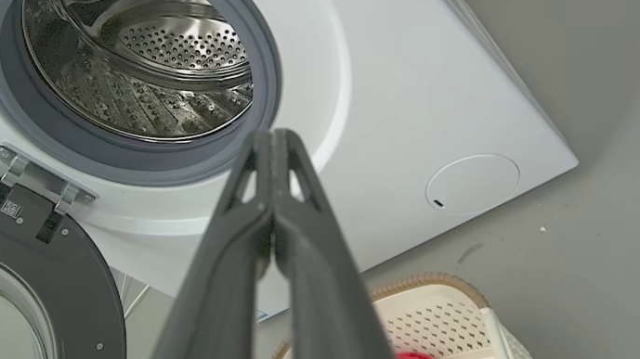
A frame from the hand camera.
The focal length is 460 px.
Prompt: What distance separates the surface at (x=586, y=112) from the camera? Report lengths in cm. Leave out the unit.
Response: 66.2

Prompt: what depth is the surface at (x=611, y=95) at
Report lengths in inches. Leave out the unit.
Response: 25.6

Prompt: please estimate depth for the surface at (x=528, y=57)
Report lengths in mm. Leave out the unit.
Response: 778

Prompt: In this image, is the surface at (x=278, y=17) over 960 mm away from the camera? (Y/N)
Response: N

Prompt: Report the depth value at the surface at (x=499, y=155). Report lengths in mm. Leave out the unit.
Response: 575

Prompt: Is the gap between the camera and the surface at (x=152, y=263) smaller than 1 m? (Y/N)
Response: Y

